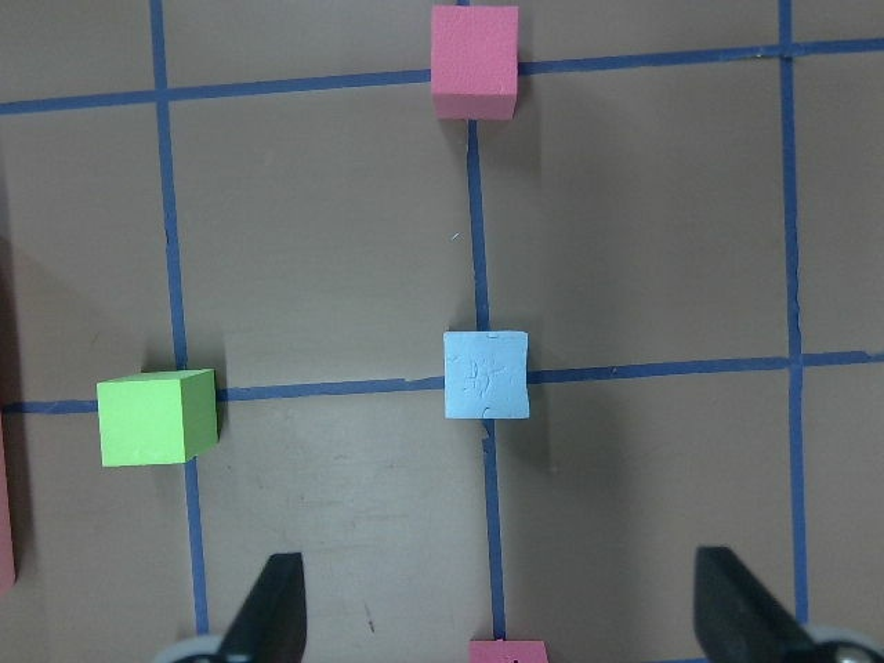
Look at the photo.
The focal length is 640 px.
Estimate the blue block's real width, not how big it looks in the image.
[A] 5.6cm [B] 13.7cm [C] 8.7cm [D] 21.6cm
Answer: A
what depth is the blue block at
[A] 44.6cm [B] 82.1cm [C] 278.8cm [D] 151.3cm
Answer: A
